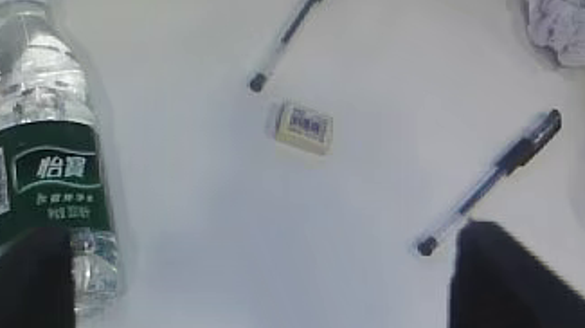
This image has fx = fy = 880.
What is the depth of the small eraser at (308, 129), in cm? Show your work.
True size ≈ 3.3 cm
Endpoints: (277, 119), (330, 137)
Apparent size = √((330 - 277)² + (137 - 119)²) = 56 px
Depth = focal length · true size / apparent size = 880 · 3.3 / 56 = 51.9 cm
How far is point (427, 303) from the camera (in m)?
0.49
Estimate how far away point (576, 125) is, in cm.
59.3
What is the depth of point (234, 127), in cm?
51.1
